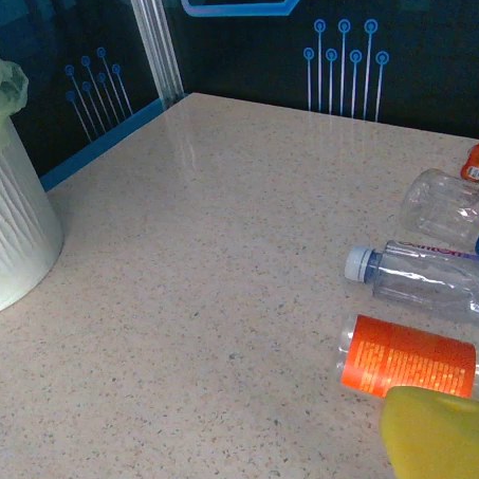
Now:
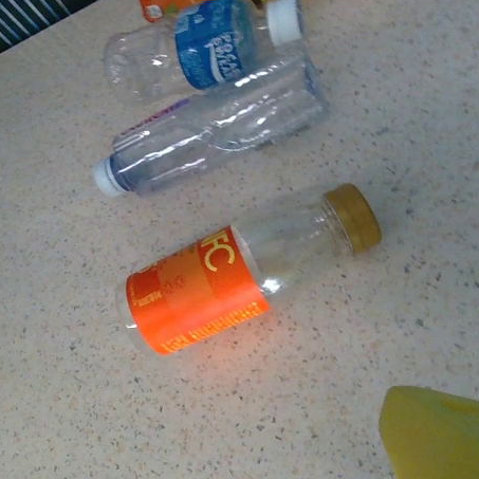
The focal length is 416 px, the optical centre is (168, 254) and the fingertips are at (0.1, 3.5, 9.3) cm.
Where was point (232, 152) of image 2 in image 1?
out of view
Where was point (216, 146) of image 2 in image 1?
[474, 306]
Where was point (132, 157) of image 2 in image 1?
[399, 265]
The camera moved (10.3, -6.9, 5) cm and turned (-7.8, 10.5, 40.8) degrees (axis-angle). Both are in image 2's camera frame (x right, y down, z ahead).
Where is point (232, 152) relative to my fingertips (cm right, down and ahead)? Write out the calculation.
Match in image 1: out of view, so can't triangulate
Depth by eye ≈ 30.9 cm
Right of the camera = (x - centre x) × depth / focal length = (232 - 168) × 30.9 / 416 = 4.8 cm
Down from the camera = (y - centre y) × depth / focal length = (152 - 254) × 30.9 / 416 = -7.6 cm
From the fingertips = (right, down, depth) - fingertips = (4.8, -7.6, 30.9) - (0.1, 3.5, 9.3) = (4.7, -11.1, 21.6) cm
If I closed now, would that point be between the fingertips? no
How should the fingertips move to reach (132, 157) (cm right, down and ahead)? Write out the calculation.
Match in image 1: (399, 265)
Lens distortion: small
Corrected for the turn = (399, 265) rotated by (7.8, -10.5, -40.8) degrees = (254, 92)
Disparity in x = 254 - 132 = 122 px
Pixels from centre = 254 - 168 = 86 px
Depth = (focal length × move right - pixels from centre × move ahead) / disparity = (416 × 10.3 - 86 × 5) / 122 = (4284.8 - 430) / 122 = 3854.8 / 122 = 31.6 cm
Right of the camera = (x - centre x) × depth / focal length = (132 - 168) × 31.6 / 416 = -2.7 cm
Down from the camera = (y - centre y) × depth / focal length = (157 - 254) × 31.6 / 416 = -7.4 cm
From the fingertips = (right, down, depth) - fingertips = (-2.7, -7.4, 31.6) - (0.1, 3.5, 9.3) = (-2.8, -10.9, 22.3) cm
If I closed now, would that point be between the fingertips? no
